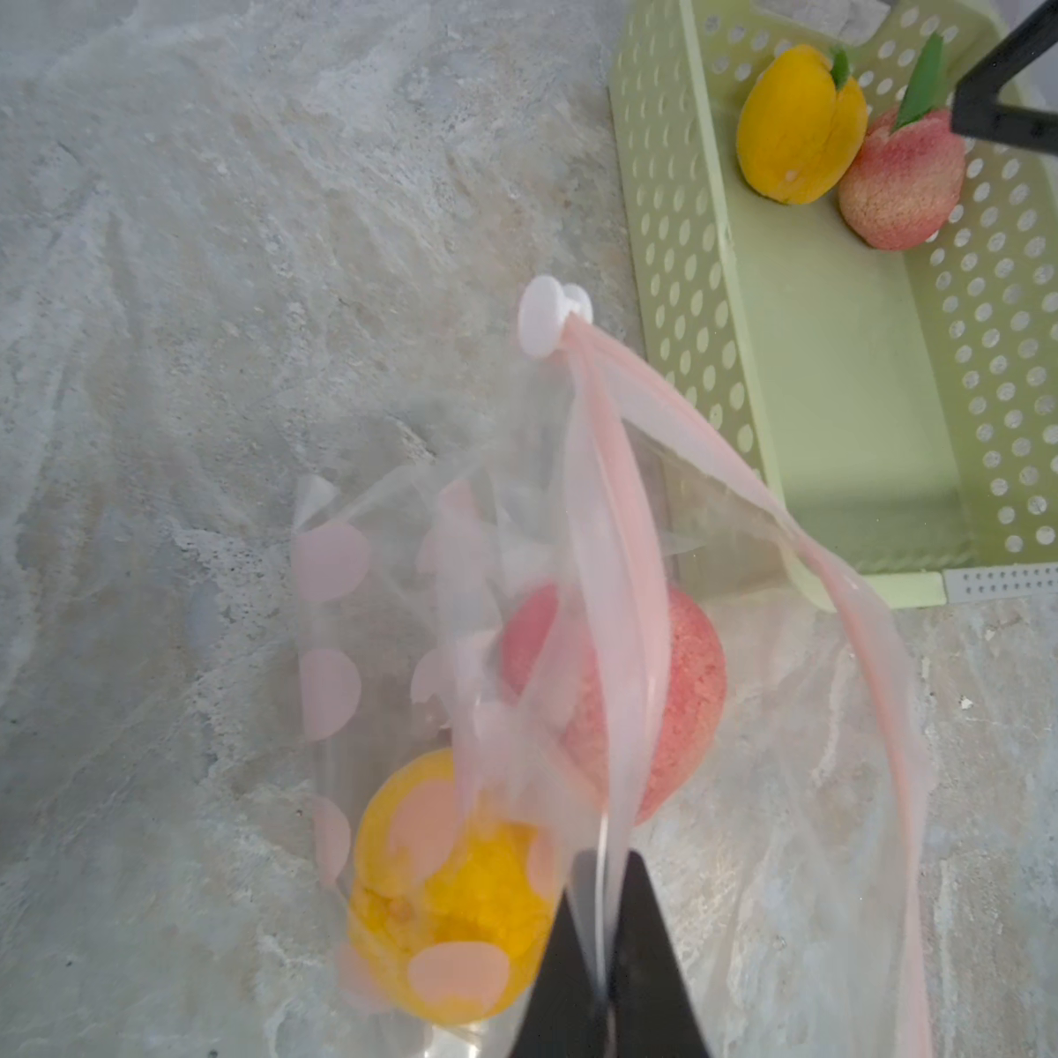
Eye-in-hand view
Tell me the distance from the viewpoint to the yellow fruit located at (801, 115). Roughly is fine.
~297 mm
Tell me the distance from the viewpoint to the pale green perforated basket. Roughly is fine.
~348 mm
Does the yellow fruit located at (801, 115) have a width larger than 40 mm?
Yes
